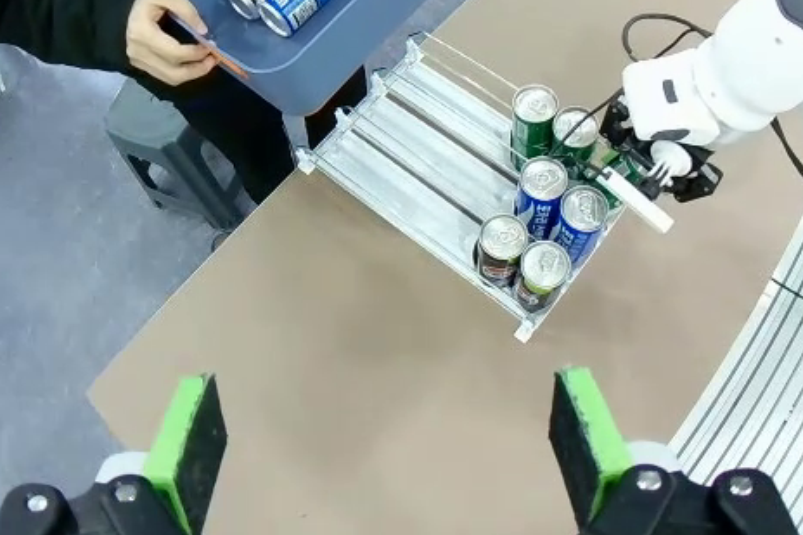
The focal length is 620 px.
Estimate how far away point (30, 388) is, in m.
1.630
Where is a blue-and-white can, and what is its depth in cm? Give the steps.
Location: (546, 180)
Endpoints: (517, 191), (559, 203)
Size in pixels = sqrt((559 - 517)^2 + (203 - 191)^2) = 44 px
Actual size: about 4.6 cm
Distance = focal length * actual size / size in pixels = 620 * 4.6 / 44 = 64.8 cm
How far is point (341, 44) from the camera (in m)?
0.605
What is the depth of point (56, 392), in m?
1.622
